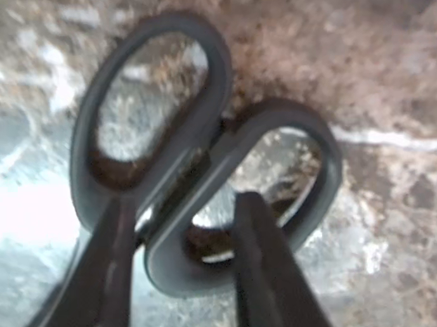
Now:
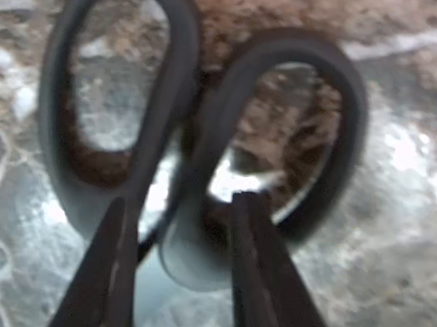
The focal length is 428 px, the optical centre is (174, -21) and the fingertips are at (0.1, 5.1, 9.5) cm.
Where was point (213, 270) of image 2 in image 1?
[185, 280]
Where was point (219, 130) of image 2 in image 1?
[223, 166]
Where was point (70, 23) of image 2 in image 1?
[129, 48]
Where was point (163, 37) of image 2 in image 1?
[195, 80]
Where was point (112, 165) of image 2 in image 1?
[119, 171]
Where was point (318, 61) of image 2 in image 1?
[312, 133]
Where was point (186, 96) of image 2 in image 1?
[207, 132]
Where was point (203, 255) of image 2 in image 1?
[180, 265]
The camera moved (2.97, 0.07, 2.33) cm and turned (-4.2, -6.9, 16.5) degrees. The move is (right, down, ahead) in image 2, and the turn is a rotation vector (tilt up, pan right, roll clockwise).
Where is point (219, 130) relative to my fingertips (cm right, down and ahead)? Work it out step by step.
Match in image 1: (223, 166)
Lens distortion: small
Corrected for the turn = (223, 166) rotated by (4.2, 6.9, -16.5) degrees = (321, 106)
Shift in x = 321 - 219 = 102 px
Pixels from centre = 321 - 174 = 147 px
Depth = (focal length * move right - pixels from centre * move ahead) / shift = (428 * 2.97 - 147 * 2.33) / 102 = (1271.16 - 342.51) / 102 = 928.65 / 102 = 9.1 cm
Right of the camera ~ 0.9 cm
Down from the camera ~ 3.0 cm
Offset = (right, down, depth) - fingertips = (0.9, 3.0, 9.1) - (0.1, 5.1, 9.5) = (0.8, -2.1, -0.4) cm
Is that point where the fingertips would close? no
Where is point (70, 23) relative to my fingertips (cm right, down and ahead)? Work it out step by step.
Match in image 1: (129, 48)
Lens distortion: small
Corrected for the turn = (129, 48) rotated by (4.2, 6.9, -16.5) degrees = (197, 19)
Shift in x = 197 - 70 = 127 px
Pixels from centre = 197 - 174 = 23 px
Depth = (focal length * move right - pixels from centre * move ahead) / shift = (428 * 2.97 - 23 * 2.33) / 127 = (1271.16 - 53.59) / 127 = 1217.57 / 127 = 9.6 cm
Right of the camera = (x - centre x) * depth / focal length = (70 - 174) * 9.6 / 428 = -2.3 cm
Down from the camera = (y - centre y) * depth / focal length = (23 - (-21)) * 9.6 / 428 = 1.0 cm
Offset = (right, down, depth) - fingertips = (-2.3, 1.0, 9.6) - (0.1, 5.1, 9.5) = (-2.4, -4.1, 0.1) cm
Is that point where the fingertips would close? no
